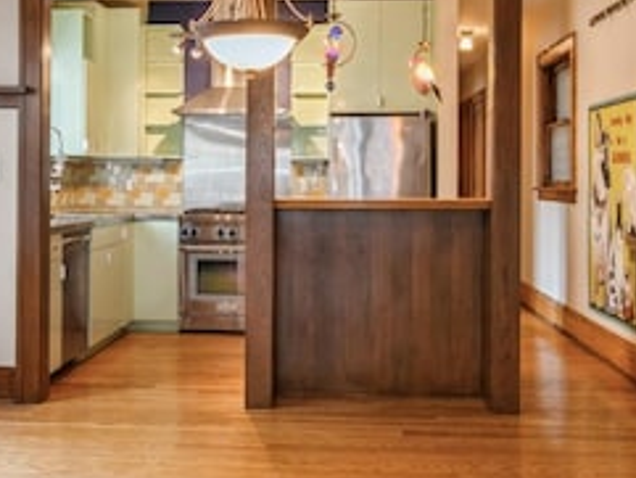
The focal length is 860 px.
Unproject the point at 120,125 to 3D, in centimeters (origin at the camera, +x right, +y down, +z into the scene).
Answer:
(-160, -92, 677)

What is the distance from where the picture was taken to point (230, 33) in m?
2.83

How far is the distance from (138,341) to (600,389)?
308 centimetres

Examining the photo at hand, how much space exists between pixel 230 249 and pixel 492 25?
2.76 metres

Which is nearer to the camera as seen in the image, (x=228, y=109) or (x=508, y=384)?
(x=508, y=384)

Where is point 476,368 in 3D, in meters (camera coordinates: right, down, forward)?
(0.81, 0.65, 4.59)

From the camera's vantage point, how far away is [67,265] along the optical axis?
4977 millimetres

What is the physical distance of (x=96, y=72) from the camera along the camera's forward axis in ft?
21.1

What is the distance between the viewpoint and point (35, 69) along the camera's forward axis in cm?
430

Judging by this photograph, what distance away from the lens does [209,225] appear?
628 centimetres

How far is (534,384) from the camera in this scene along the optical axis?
4972 millimetres

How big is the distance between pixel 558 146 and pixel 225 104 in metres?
2.60

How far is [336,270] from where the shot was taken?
4584mm

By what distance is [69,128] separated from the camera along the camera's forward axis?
20.5 feet

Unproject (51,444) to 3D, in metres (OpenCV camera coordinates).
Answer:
(-1.16, 0.88, 3.76)

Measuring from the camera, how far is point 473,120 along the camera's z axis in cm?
800

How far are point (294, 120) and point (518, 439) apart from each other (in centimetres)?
336

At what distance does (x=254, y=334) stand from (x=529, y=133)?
148 inches

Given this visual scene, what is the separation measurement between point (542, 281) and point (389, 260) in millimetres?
3036

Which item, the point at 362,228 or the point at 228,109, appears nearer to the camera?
the point at 362,228
